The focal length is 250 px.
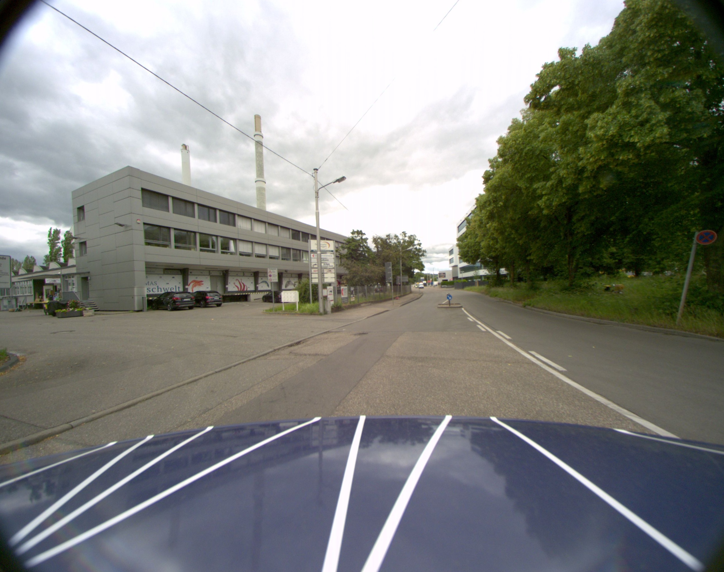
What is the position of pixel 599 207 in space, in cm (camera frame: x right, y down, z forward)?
(1091, -375, 1176)

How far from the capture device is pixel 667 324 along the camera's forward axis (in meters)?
8.36

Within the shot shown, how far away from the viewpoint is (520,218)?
15349 millimetres

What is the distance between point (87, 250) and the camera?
83.7 ft

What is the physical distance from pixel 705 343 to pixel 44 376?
16744 mm

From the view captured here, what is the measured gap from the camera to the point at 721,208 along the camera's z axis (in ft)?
25.3

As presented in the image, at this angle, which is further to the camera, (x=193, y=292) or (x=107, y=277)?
(x=193, y=292)

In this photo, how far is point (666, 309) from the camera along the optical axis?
28.1 feet

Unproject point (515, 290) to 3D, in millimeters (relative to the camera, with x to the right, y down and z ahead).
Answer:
(15550, 180, 26036)

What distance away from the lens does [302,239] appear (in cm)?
4275

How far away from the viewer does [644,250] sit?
1548 centimetres

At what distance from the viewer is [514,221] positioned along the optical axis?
18.2 m

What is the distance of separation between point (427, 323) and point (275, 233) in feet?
102

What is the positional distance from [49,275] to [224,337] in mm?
40708

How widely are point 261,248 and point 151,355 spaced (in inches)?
1149

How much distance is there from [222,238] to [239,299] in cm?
842

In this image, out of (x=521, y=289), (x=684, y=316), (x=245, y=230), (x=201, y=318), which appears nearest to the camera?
(x=684, y=316)

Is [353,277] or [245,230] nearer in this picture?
[353,277]

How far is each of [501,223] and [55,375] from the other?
64.3 ft

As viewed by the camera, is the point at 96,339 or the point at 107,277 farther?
the point at 107,277

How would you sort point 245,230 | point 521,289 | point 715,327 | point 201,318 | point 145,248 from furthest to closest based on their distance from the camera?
1. point 245,230
2. point 521,289
3. point 145,248
4. point 201,318
5. point 715,327

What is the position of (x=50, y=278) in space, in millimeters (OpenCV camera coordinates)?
(-44103, -1477, 35786)

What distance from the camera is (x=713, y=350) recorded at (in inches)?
248
